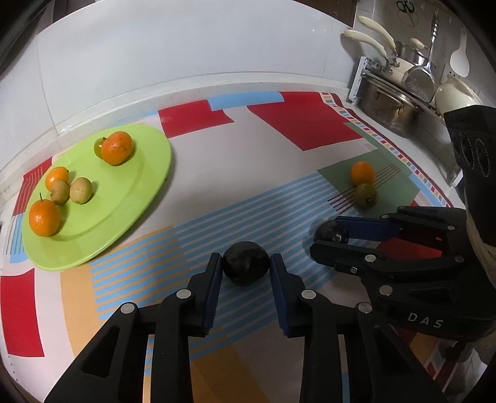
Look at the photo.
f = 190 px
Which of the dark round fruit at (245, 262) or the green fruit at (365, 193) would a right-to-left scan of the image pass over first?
the green fruit

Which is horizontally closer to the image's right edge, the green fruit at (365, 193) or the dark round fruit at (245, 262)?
the green fruit

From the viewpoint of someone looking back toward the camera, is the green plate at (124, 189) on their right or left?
right

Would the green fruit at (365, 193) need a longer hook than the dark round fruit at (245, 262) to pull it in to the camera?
yes

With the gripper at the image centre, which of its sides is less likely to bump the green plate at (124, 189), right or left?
right

